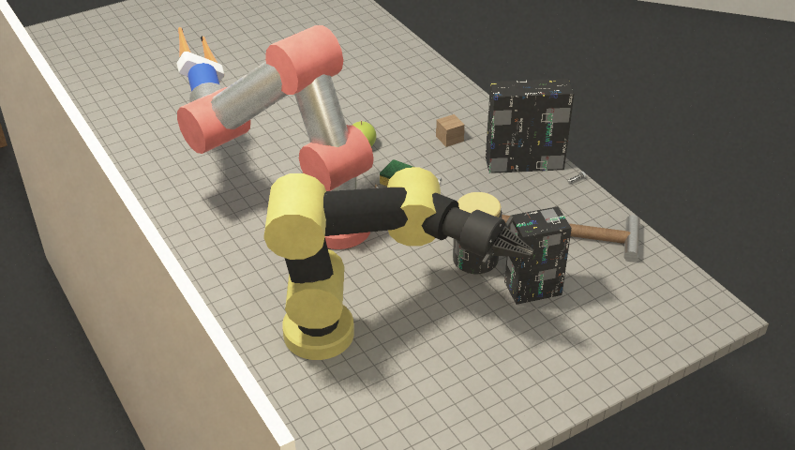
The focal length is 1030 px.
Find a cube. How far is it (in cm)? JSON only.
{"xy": [450, 130], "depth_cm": 222.4}
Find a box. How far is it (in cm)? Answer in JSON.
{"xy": [546, 259], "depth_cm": 182.1}
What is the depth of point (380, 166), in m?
2.195
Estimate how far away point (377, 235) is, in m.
2.023
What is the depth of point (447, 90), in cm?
241.8
